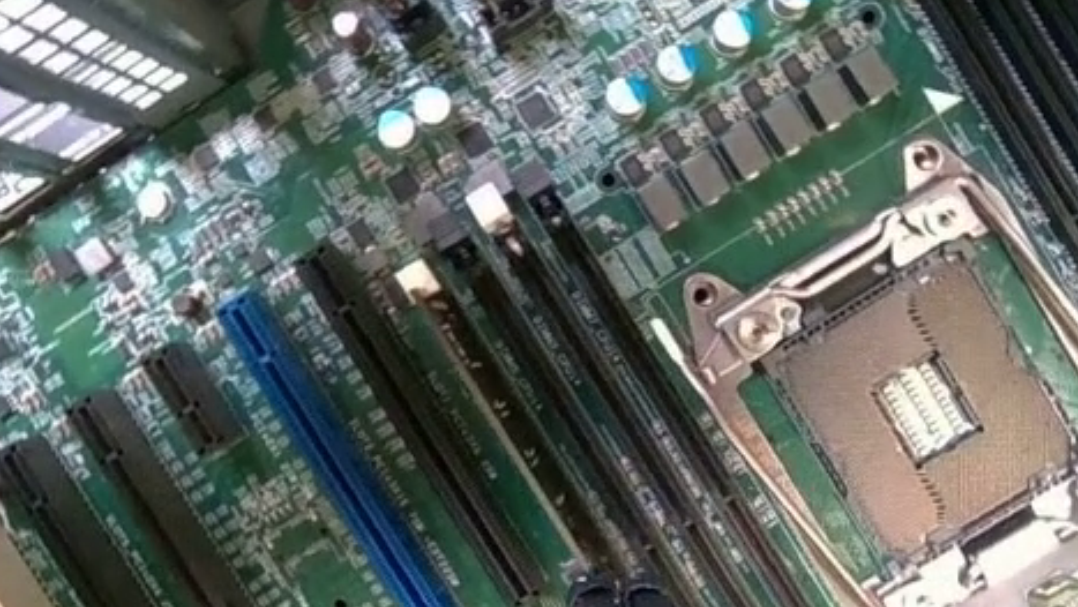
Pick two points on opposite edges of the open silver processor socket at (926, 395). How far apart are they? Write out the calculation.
True span: about 8.7 cm
Edge pixels: (827, 251), (1059, 586)
Span in pixels = sqrt((1059 - 827)^2 + (586 - 251)^2) = 407 px
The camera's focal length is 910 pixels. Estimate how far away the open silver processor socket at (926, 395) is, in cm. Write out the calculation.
Depth = focal length * true span / span in pixels = 910 * 8.7 / 407 = 19.5 cm
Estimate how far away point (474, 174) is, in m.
0.20
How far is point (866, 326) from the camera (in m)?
0.20
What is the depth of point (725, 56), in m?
0.20
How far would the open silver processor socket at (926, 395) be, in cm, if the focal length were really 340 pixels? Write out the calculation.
Depth = focal length * true span / span in pixels = 340 * 8.7 / 407 = 7.3 cm
